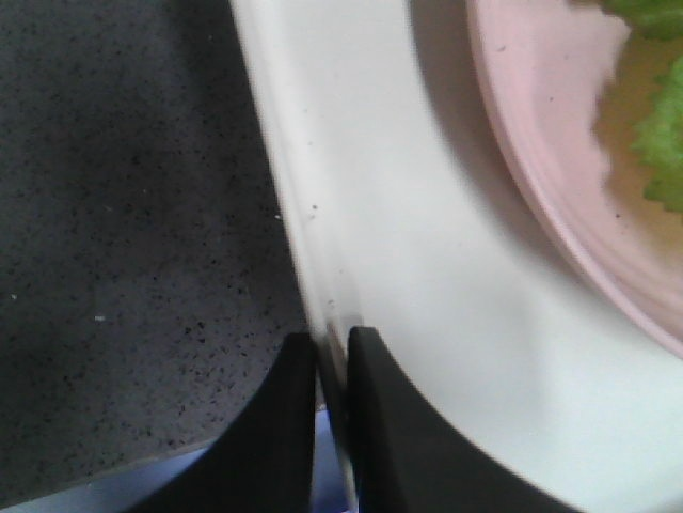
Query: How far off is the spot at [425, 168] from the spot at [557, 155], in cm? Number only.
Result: 3.3
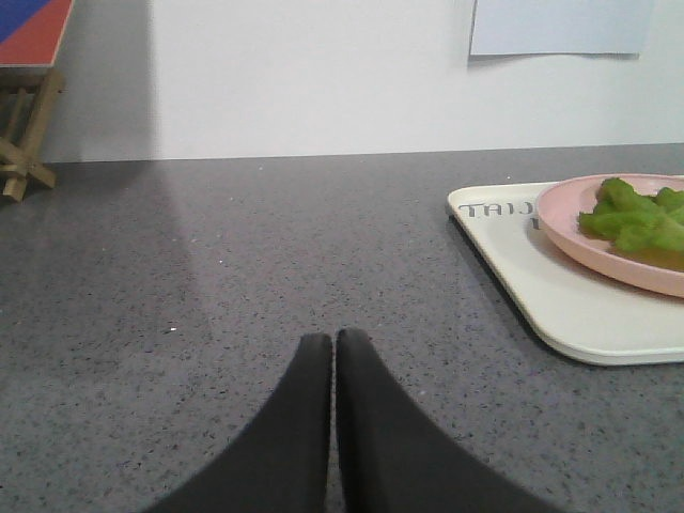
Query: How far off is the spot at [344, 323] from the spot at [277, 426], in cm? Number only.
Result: 25.3
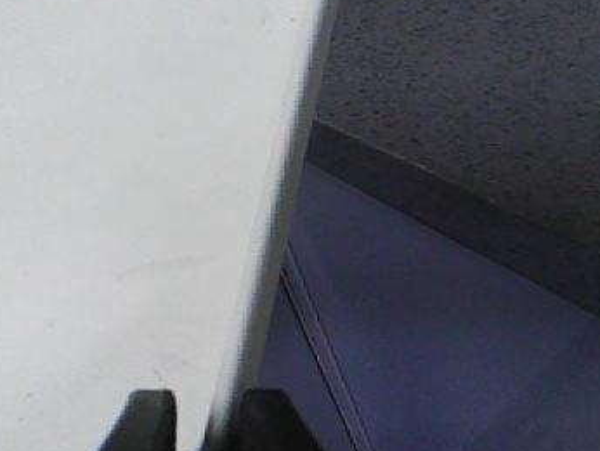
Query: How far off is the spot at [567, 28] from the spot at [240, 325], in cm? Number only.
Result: 36.0
